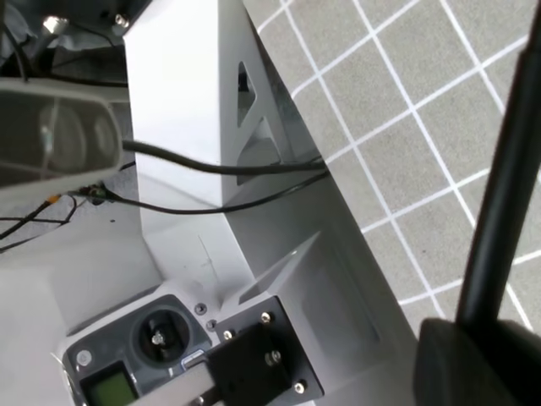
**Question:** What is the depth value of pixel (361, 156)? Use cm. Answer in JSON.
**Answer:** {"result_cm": 32.0}

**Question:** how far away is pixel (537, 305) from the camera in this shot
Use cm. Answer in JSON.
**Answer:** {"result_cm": 26.5}

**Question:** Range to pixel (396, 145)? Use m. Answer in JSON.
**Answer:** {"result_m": 0.305}

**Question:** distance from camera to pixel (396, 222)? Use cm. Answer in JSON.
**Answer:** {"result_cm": 31.0}

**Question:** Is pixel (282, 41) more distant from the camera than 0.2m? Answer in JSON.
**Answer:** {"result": true}

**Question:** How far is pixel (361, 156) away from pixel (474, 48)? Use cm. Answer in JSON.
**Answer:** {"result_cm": 8.5}

